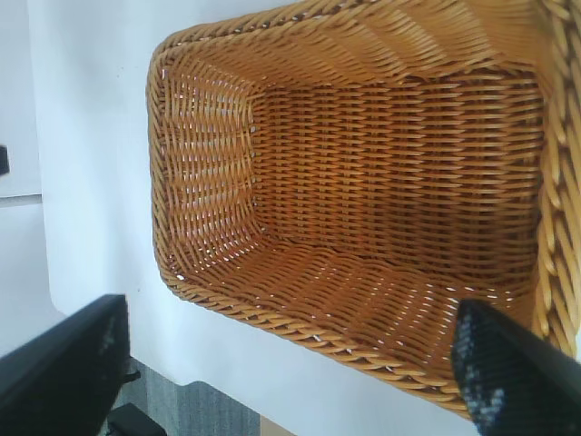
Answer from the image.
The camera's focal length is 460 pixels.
The estimated depth of the surface at 264,179 from the camera is 0.38 meters.
The surface at 264,179 lies at a distance from the basket at 210,163 of about 0.04 meters.
In this photo, of the surface at 450,216 and the basket at 210,163, the more distant one is the basket at 210,163.
When the surface at 172,170 and the surface at 52,62 are compared by distance to the camera, the closer is the surface at 172,170.
The z-distance from the camera to the surface at 82,273 is 0.60 meters.
The distance between the lens and the surface at 116,90 is 0.51 meters.
